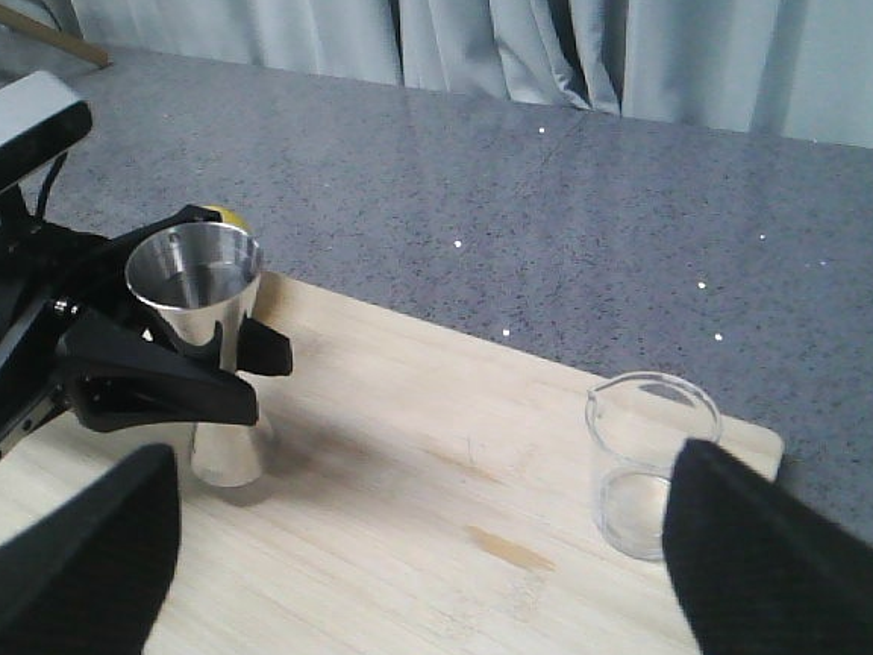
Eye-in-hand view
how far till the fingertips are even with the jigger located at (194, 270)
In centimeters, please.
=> 17.2
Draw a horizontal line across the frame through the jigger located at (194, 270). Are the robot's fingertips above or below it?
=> below
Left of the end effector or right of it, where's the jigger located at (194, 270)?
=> left
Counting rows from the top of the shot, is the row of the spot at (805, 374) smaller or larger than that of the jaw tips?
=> smaller
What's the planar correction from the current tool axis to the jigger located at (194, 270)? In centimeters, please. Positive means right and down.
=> [-9.0, 2.1]
